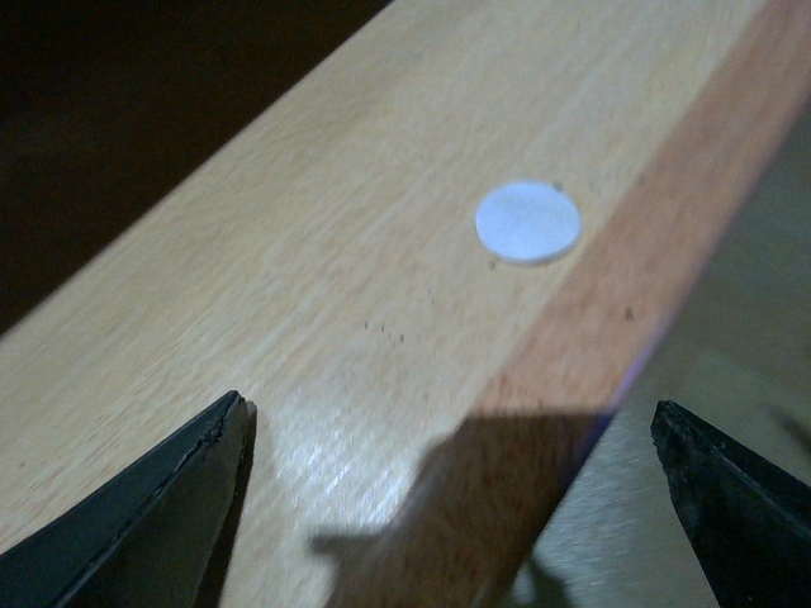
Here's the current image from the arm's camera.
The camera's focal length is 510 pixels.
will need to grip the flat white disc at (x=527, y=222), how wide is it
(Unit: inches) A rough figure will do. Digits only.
1

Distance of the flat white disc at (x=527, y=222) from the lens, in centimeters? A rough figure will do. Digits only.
12

